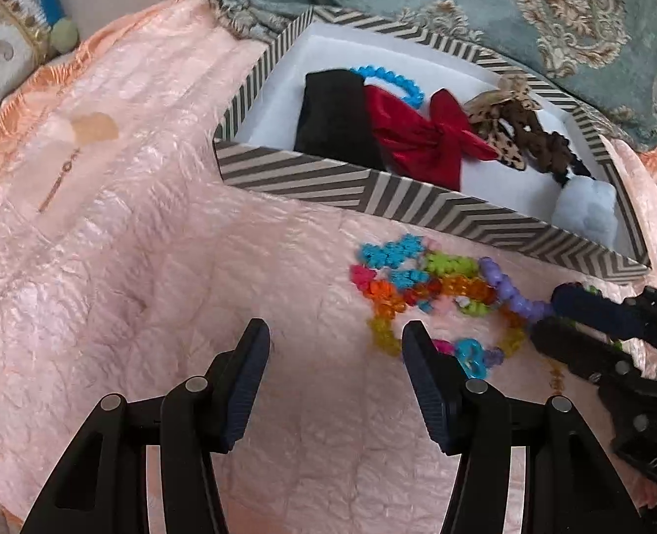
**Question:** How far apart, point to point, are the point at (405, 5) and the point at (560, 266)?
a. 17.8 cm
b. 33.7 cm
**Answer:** b

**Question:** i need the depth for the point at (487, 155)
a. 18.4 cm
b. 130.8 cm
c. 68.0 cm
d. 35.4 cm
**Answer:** a

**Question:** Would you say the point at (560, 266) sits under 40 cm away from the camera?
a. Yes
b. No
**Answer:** a

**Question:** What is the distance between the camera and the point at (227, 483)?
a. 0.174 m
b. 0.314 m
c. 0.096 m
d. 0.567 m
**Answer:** c

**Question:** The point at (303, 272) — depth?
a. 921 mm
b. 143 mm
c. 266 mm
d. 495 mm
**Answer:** b

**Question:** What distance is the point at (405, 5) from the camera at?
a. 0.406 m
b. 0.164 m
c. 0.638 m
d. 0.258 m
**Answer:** d

